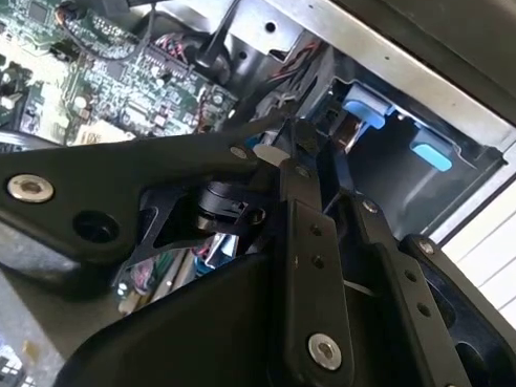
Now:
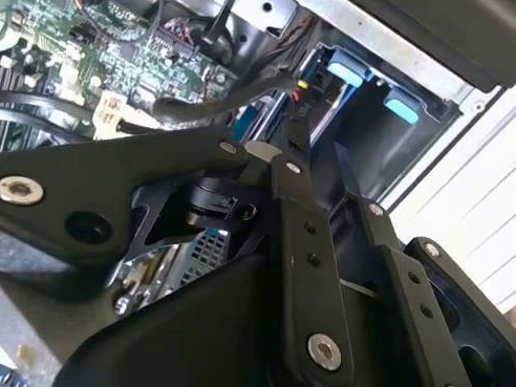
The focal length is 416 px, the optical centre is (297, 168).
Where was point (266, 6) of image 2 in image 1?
[269, 27]
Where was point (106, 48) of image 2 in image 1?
[91, 66]
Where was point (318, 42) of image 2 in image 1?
[331, 75]
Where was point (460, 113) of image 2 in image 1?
[504, 162]
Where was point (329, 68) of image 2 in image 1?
[345, 107]
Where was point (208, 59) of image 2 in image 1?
[203, 78]
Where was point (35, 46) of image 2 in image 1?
[13, 64]
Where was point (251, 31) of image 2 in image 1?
[251, 50]
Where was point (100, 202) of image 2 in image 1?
on the gripper
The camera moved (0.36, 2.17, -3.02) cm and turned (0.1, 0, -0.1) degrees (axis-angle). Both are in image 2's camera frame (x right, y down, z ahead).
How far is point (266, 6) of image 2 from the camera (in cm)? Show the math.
Match in image 1: (269, 27)
Lens distortion: small
Corrected for the turn = (269, 27) rotated by (-0.1, 0, 0.1) degrees = (269, 28)
Disparity in y = 28 − 6 = 22 px
Pixels from centre = 28 − 168 = -140 px
Depth = (focal length × move down − pixels from centre × move ahead) ÷ disparity = (416 × 2.17 − (-140) × (-3.02)) ÷ 22 = (902.72 − 422.8) ÷ 22 = 479.92 ÷ 22 = 21.8 cm
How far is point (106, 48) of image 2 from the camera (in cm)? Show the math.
Match in image 1: (91, 66)
Lens distortion: small
Corrected for the turn = (91, 66) rotated by (-0.1, 0, 0.1) degrees = (91, 66)
Disparity in y = 66 − 48 = 18 px
Pixels from centre = 66 − 168 = -102 px
Depth = (focal length × move down − pixels from centre × move ahead) ÷ disparity = (416 × 2.17 − (-102) × (-3.02)) ÷ 18 = (902.72 − 308.04) ÷ 18 = 594.68 ÷ 18 = 33.0 cm
